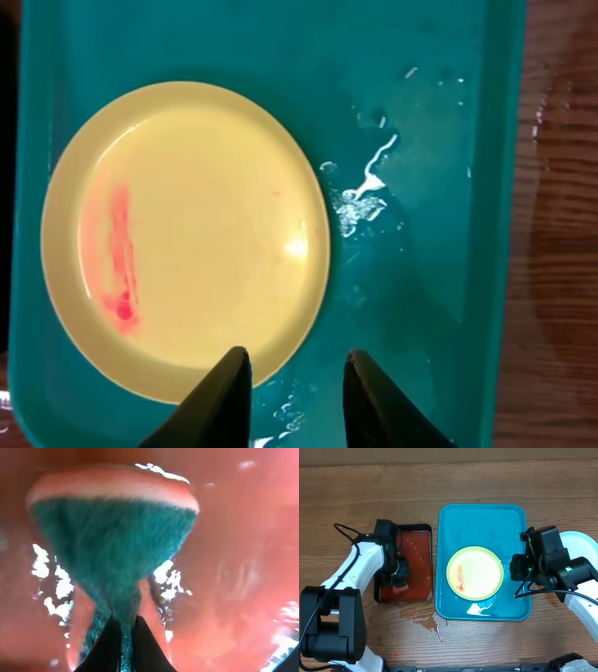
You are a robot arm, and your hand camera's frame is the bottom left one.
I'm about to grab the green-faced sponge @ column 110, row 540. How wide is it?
~5.9 cm

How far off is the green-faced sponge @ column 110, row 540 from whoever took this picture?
~8.8 cm

